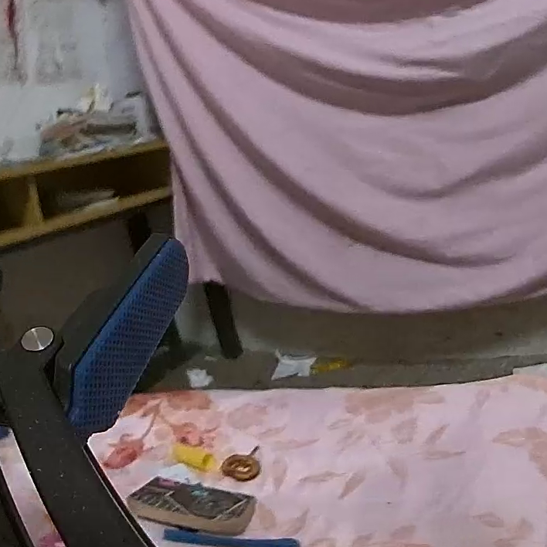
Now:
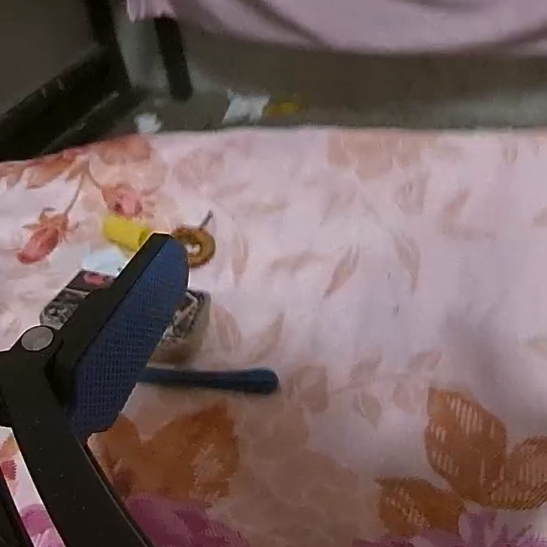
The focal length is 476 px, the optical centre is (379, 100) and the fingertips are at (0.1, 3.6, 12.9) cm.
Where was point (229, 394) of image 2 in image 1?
out of view
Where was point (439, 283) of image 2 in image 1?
[419, 485]
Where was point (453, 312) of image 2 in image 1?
[427, 502]
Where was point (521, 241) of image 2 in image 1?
[481, 455]
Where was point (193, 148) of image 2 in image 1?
[243, 402]
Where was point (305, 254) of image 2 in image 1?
[327, 473]
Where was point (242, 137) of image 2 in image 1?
[280, 396]
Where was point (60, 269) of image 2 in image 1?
[139, 475]
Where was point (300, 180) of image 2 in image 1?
[324, 424]
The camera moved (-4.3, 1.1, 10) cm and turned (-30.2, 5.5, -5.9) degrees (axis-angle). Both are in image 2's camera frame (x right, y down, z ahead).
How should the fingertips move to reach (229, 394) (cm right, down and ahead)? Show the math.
In image 1: out of view, so can't triangulate
Estimated depth ~ 14.8 cm
Right of the camera ~ -5.7 cm
Down from the camera ~ 11.1 cm
From the fingertips = (right, down, depth) - fingertips = (-5.7, 11.1, 14.8) - (0.1, 3.6, 12.9) = (-5.8, 7.5, 1.9) cm
Between the fingers? no
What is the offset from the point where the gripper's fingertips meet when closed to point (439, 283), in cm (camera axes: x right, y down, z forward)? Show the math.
In image 1: (419, 485)
Lens distortion: too large to triangulate
Estimated depth ~ 18.9 cm
Right of the camera ~ 2.5 cm
Down from the camera ~ 7.7 cm
From the fingertips = (right, down, depth) - fingertips = (2.5, 7.7, 18.9) - (0.1, 3.6, 12.9) = (2.4, 4.1, 6.0) cm
Between the fingers? no
